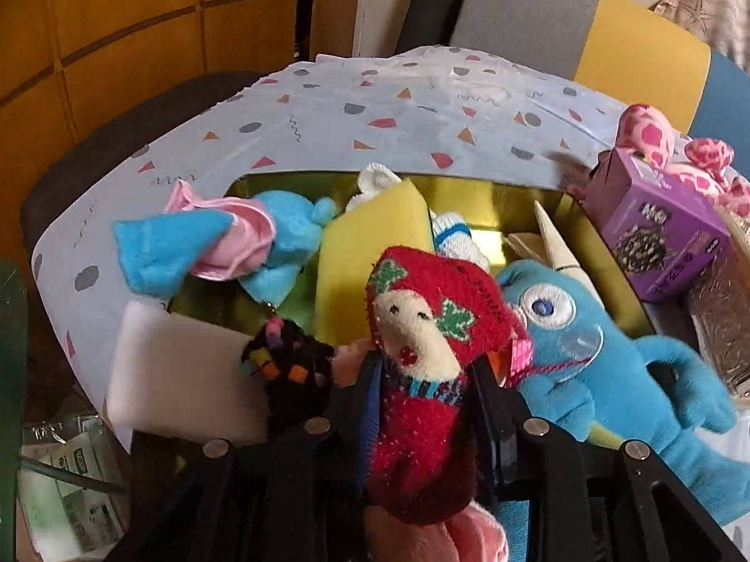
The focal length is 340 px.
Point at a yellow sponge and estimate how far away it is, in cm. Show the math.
Position in the image: (392, 218)
Edges: (315, 324), (417, 189)
Apparent span = √((417 - 315)² + (324 - 189)²) = 169 px
Real span ≈ 9.9 cm
Depth = focal length × real span / apparent span = 340 × 9.9 / 169 = 19.9 cm
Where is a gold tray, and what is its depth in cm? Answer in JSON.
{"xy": [496, 211], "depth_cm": 27.9}
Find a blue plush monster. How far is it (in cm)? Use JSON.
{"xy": [613, 391], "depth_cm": 12.6}
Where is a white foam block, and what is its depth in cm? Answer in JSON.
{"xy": [179, 381], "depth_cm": 11.0}
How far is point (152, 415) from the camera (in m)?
0.095
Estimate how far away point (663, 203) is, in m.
0.201
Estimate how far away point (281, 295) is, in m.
0.200
